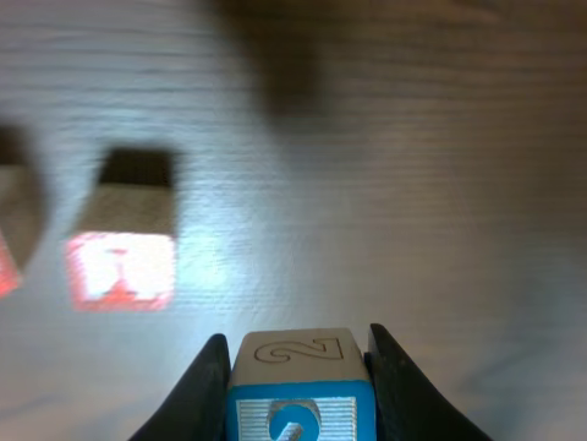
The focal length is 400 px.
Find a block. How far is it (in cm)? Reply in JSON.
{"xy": [300, 387], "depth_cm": 7.4}
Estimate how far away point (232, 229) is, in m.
0.159
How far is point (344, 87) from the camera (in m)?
0.135
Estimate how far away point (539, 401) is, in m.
0.291
